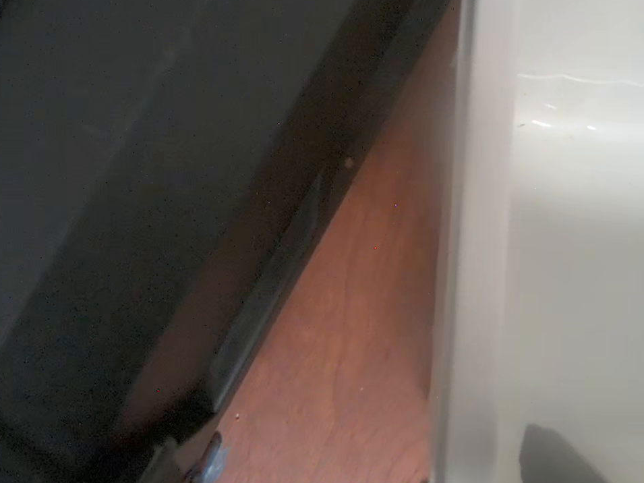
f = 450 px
Determine the distance from point (128,206) to point (634,96). Give it in inches. Digits only.
9.9
Depth reading at point (261,76) (inches)? Digits only.
3.6
Need depth of point (259,285) from the camera. Give it in inches. Digits only.
5.5
Point (634,96) and point (96,75): which is further from the camera?
point (634,96)
Compute the depth of point (25,17) in camera coordinates. Give it in inches. Digits only.
3.3
i need the depth for point (287,105)
Give it in inches. Digits only.
3.5
What's the camera's distance to point (128,206) (inches)? Digits only.
3.4
